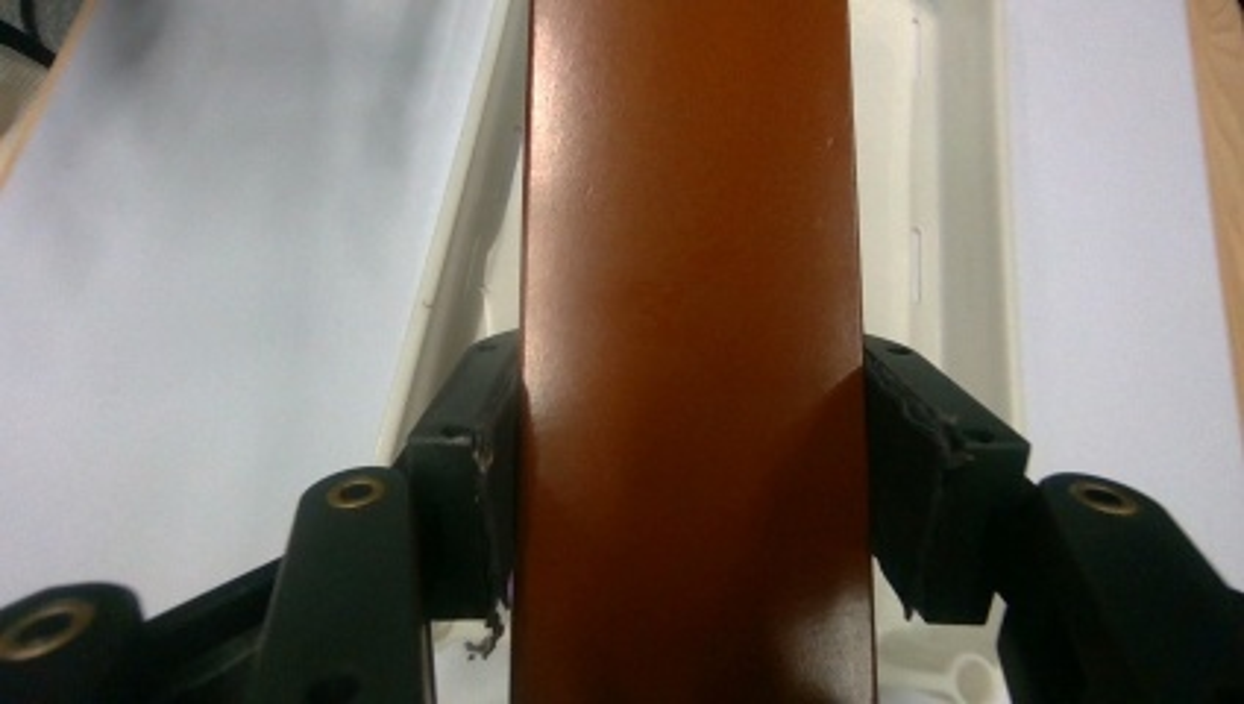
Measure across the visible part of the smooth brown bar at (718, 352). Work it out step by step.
Physical span ≈ 4.1 cm
Edge pixels: (523, 352), (861, 352)
Span in the image = 861 − 523 = 338 px
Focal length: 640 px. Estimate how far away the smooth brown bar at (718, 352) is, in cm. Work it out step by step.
Depth = focal length × physical span / span in the image = 640 × 4.1 / 338 = 7.8 cm
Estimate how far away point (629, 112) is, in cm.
8.1
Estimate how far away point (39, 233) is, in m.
0.202
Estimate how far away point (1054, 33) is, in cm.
32.9
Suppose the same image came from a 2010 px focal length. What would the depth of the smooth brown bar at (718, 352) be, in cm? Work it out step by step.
Depth = focal length × physical span / span in the image = 2010 × 4.1 / 338 = 24.4 cm
